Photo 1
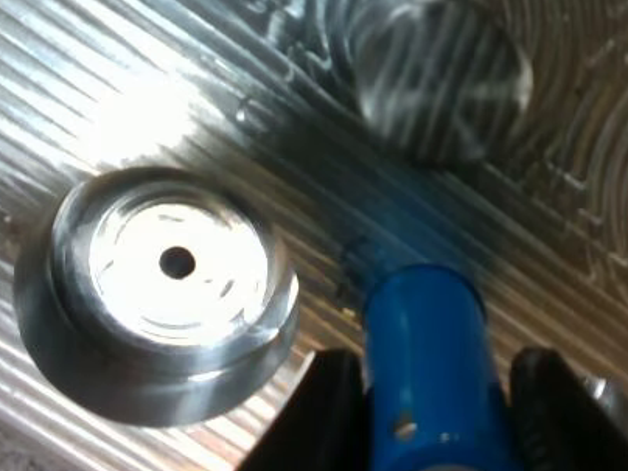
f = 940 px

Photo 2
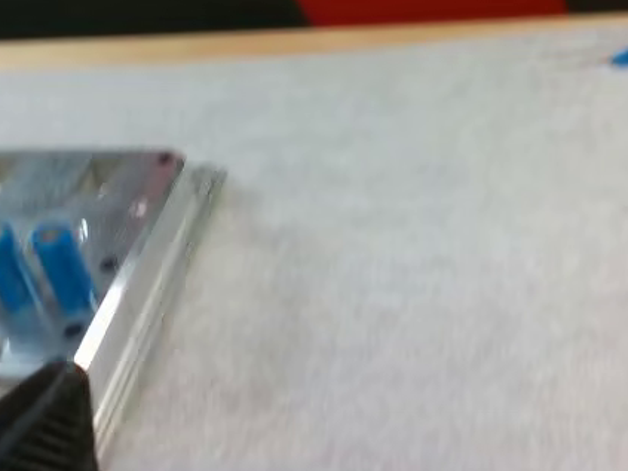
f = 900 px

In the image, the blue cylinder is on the left.
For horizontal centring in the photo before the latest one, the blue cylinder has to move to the left.
